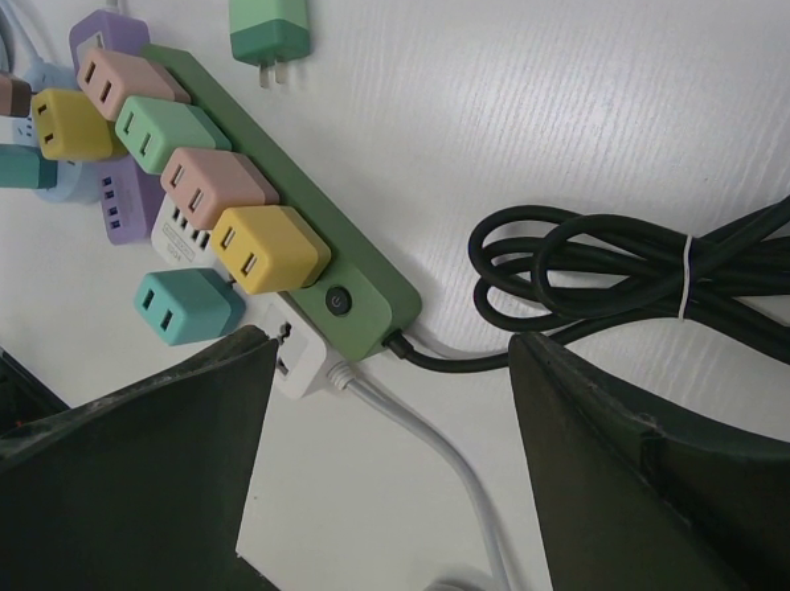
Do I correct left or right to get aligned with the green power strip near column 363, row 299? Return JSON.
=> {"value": "left"}
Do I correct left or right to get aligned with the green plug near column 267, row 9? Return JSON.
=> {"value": "left"}
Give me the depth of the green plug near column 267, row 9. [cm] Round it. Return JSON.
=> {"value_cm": 28}
